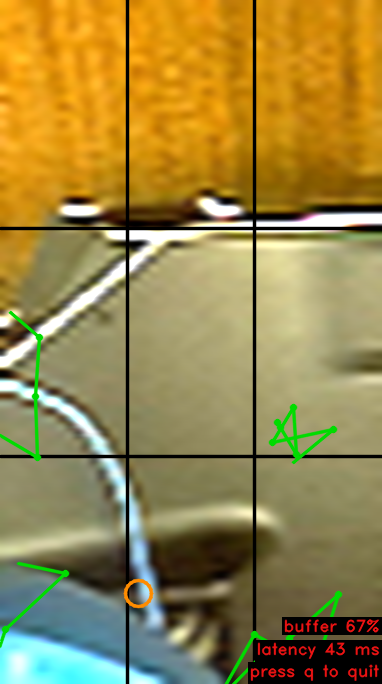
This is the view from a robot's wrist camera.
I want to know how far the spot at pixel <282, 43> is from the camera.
29.4 inches
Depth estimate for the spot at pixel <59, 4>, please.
29.2 inches
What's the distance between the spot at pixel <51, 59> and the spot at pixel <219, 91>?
6.4 inches
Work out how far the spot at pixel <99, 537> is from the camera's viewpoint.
18.2 inches
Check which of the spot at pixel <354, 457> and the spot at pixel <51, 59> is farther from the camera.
the spot at pixel <51, 59>
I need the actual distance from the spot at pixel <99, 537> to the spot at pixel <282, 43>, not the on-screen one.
20.7 inches
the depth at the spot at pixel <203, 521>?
18.7 inches
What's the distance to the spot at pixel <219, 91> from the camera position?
29.6 inches
